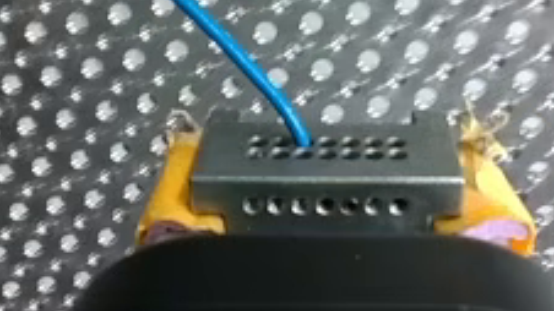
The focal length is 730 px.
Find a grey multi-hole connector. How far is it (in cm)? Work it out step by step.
Location: (373, 179)
Endpoints: (194, 171), (462, 174)
Size in the image = √((462 - 194)² + (174 - 171)²) = 268 px
Physical size ≈ 4.3 cm
Distance = focal length × physical size / size in the image = 730 × 4.3 / 268 = 11.7 cm
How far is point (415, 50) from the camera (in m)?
0.299
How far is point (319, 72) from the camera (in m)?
0.309
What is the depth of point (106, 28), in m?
0.317
